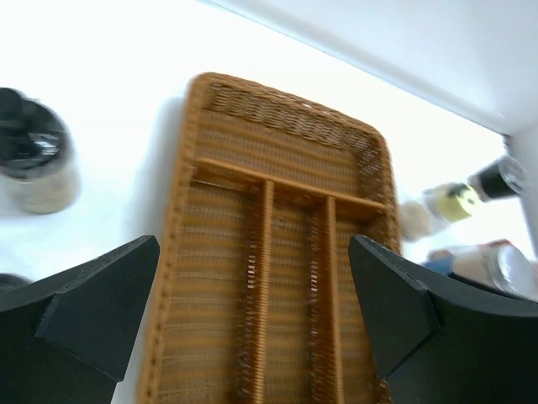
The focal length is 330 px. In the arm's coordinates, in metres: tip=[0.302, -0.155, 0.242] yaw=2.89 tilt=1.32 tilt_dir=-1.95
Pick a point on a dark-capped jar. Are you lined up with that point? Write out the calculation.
Dark-capped jar: pixel (33, 161)
Going straight down, the gripper lands at: (174, 296)
Gap right in the picture ~ -0.121 m
Gap up in the picture ~ 0.081 m
Picture right, in the arm's axes = (cos(yaw), sin(yaw)) = (cos(2.89), sin(2.89)) = (-0.969, 0.249)
Picture up, in the arm's axes = (-sin(yaw), cos(yaw)) = (-0.249, -0.969)
Move = gap right * picture right + gap up * picture up = -0.121 * (-0.969, 0.249) + 0.081 * (-0.249, -0.969) = (0.097, -0.109) m
Goal = tip + move = (0.302, -0.155) + (0.097, -0.109) = (0.399, -0.264) m
Length of the move = sqrt(0.097**2 + (-0.109)**2) = 0.146 m
Lined up (within 0.02 m)? 0.146 >= 0.02, so no
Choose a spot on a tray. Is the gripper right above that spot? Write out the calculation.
Tray: pixel (286, 161)
Going straight down, the gripper lands at: (174, 296)
Gap right in the picture ~ 0.141 m
Gap up in the picture ~ 0.196 m
Picture right, in the arm's axes = (cos(yaw), sin(yaw)) = (cos(2.89), sin(2.89)) = (-0.969, 0.249)
Picture up, in the arm's axes = (-sin(yaw), cos(yaw)) = (-0.249, -0.969)
Move = gap right * picture right + gap up * picture up = 0.141 * (-0.969, 0.249) + 0.196 * (-0.249, -0.969) = (-0.185, -0.155) m
Goal = tip + move = (0.302, -0.155) + (-0.185, -0.155) = (0.117, -0.310) m
Length of the move = sqrt((-0.185)**2 + (-0.155)**2) = 0.241 m
Lined up (within 0.02 m)? 0.241 >= 0.02, so no
